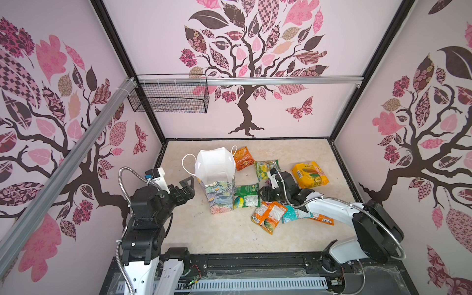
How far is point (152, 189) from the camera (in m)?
0.473
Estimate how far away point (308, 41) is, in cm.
82.2
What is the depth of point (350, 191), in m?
0.989
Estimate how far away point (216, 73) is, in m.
0.931
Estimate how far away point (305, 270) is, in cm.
74.3
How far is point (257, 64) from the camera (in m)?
0.898
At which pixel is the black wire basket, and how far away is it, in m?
(182, 97), 0.814 m
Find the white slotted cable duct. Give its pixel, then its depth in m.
(313, 281), 0.721 m
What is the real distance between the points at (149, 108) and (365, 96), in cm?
121.7
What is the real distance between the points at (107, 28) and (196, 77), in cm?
38.8
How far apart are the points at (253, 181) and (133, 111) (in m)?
0.712
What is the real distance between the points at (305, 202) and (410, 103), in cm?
59.0
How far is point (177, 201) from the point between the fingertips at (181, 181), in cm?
10.3
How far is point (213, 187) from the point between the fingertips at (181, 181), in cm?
13.1
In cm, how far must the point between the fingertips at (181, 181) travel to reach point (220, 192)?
18.1
